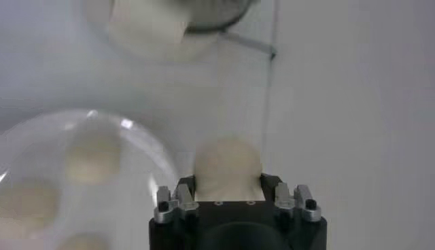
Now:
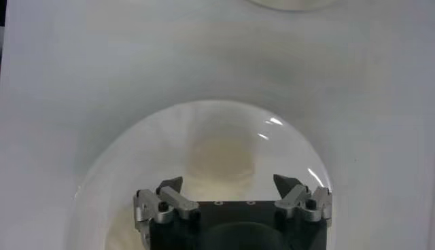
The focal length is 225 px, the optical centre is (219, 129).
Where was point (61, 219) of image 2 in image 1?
out of view
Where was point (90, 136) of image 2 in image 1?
out of view
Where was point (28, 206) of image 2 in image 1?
out of view
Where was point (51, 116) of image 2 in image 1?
out of view
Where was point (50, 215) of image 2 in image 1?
out of view
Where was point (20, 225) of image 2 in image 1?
out of view
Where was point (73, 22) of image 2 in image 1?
out of view
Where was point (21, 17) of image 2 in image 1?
out of view
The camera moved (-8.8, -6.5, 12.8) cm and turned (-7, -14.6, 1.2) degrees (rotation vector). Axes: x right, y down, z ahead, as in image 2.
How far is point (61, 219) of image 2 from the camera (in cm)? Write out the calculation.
In image 1: out of view, so can't triangulate
Estimated depth ≈ 23.9 cm
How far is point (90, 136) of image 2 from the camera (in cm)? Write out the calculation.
In image 1: out of view, so can't triangulate
Estimated depth ≈ 24.3 cm
